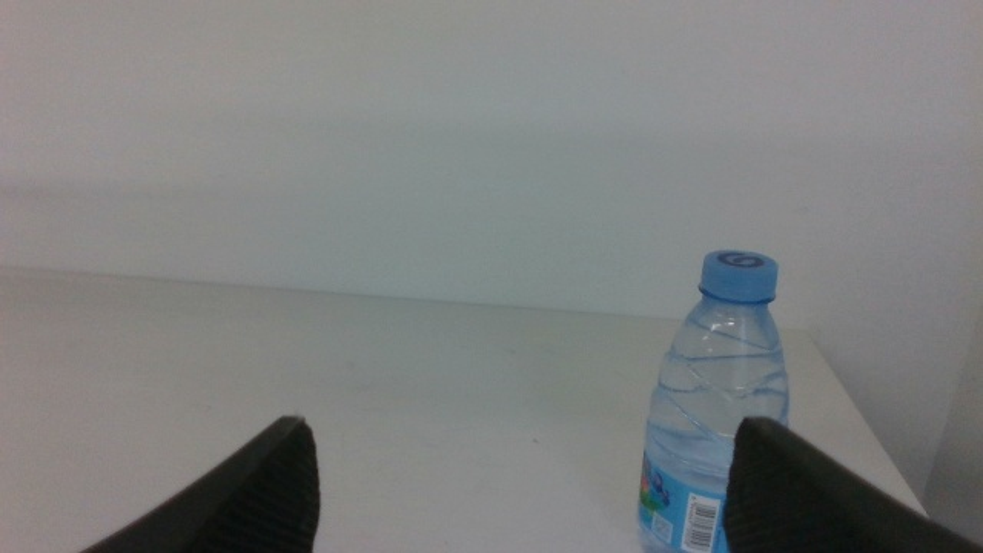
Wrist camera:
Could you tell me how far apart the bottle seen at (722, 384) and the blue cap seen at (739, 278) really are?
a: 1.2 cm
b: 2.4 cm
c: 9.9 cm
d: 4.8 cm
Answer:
d
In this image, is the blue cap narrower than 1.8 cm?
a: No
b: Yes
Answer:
a
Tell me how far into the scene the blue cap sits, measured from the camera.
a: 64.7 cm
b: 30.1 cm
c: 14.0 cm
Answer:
b
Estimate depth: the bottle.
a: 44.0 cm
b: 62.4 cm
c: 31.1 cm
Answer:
c
